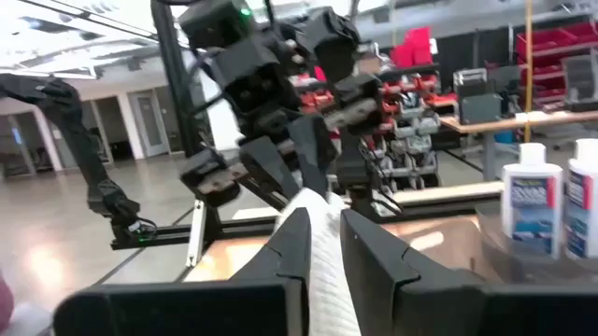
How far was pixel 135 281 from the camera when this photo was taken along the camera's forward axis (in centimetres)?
222.8

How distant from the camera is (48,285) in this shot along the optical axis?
7.738 ft

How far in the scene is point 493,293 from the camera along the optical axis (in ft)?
0.118

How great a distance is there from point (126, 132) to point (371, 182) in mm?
5269

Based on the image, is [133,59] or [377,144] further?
[133,59]

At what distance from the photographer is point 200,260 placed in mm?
639

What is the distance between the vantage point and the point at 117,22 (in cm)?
406.1

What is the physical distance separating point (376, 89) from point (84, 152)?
2.313 feet

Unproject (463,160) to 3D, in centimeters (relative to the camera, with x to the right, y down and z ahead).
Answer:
(197.4, -12.6, 365.7)

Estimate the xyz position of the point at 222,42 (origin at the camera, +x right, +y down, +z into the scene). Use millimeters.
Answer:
(-68, -110, 259)

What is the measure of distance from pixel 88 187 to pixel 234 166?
61.8 cm

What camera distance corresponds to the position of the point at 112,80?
4.722 m

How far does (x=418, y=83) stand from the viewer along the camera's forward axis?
2057mm

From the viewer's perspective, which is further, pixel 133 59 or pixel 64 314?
pixel 133 59

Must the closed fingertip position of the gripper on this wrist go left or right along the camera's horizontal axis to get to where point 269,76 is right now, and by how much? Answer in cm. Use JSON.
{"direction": "left", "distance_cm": 3.5}

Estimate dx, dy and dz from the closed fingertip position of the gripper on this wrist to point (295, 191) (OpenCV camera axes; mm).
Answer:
(-15, -3, 106)

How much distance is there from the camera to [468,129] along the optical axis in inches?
79.02

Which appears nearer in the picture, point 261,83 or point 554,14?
point 261,83

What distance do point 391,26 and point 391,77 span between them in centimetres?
271.2

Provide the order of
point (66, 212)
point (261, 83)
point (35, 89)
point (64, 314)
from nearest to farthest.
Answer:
point (64, 314) → point (261, 83) → point (35, 89) → point (66, 212)

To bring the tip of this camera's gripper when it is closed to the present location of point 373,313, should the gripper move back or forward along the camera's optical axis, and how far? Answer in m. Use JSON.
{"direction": "back", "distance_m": 0.035}

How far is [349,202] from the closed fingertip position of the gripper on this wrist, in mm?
579

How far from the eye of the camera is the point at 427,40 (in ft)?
6.597

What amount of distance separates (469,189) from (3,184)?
259.20 inches

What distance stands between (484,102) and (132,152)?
198.36 inches

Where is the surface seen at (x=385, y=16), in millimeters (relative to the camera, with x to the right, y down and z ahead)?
(1193, -2192, 4272)

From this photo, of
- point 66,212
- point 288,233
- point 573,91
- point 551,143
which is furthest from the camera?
point 66,212
